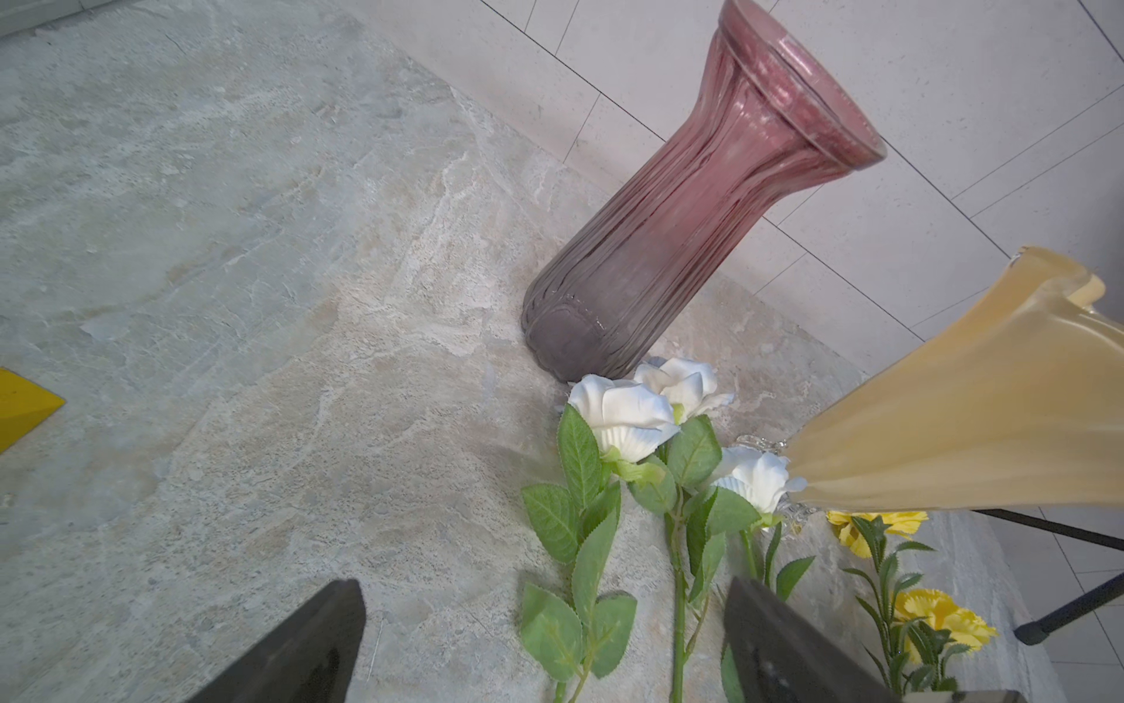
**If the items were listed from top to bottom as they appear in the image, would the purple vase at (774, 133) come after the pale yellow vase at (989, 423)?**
No

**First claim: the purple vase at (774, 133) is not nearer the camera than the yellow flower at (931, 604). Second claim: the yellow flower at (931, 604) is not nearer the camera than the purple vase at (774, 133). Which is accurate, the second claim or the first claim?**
The second claim

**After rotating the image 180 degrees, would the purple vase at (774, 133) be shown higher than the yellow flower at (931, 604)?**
No

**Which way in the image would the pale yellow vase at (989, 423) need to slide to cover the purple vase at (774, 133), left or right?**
Left

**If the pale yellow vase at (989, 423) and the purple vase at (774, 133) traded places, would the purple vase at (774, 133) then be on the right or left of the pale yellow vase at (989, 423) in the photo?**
Right

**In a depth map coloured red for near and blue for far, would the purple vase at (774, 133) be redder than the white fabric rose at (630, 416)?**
Yes

